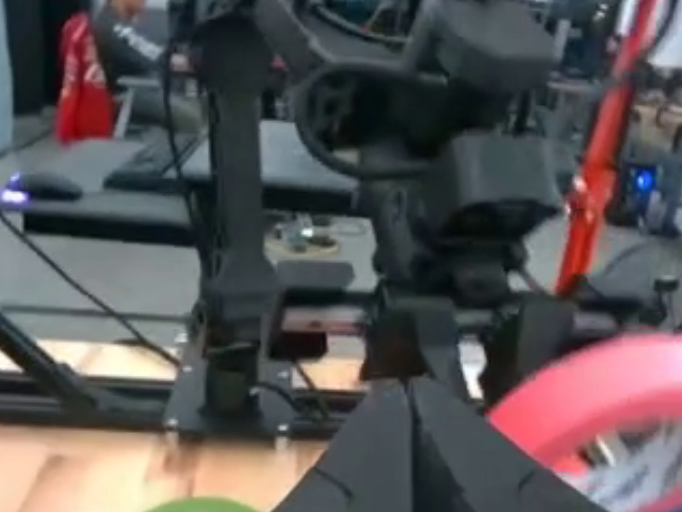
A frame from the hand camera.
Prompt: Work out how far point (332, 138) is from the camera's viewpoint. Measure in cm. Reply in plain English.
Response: The camera is separated from point (332, 138) by 41.4 cm.

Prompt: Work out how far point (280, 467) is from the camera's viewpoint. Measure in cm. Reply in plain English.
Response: The camera is separated from point (280, 467) by 64.8 cm.

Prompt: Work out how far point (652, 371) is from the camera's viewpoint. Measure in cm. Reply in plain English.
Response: The camera is separated from point (652, 371) by 25.6 cm.

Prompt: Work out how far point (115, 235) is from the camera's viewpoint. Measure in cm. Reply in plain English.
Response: The camera is separated from point (115, 235) by 115.0 cm.

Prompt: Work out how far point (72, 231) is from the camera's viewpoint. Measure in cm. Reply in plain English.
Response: The camera is separated from point (72, 231) by 114.6 cm.

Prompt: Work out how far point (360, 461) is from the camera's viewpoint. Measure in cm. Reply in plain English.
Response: The camera is separated from point (360, 461) by 7.5 cm.

